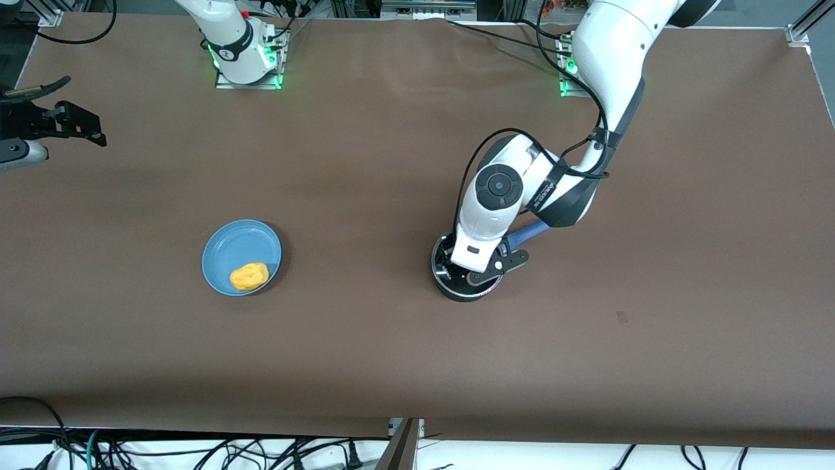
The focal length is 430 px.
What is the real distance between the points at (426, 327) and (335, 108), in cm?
67.5
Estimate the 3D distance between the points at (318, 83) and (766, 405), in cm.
141.3
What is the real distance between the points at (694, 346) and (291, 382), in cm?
96.3
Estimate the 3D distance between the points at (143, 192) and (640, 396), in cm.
135.6
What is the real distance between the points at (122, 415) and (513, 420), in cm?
89.2
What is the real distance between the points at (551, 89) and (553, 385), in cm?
82.2
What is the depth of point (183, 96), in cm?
124.9
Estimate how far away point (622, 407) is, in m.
0.974
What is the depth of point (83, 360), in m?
1.014
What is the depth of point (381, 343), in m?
1.022
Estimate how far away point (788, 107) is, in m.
1.243
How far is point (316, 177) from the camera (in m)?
1.164
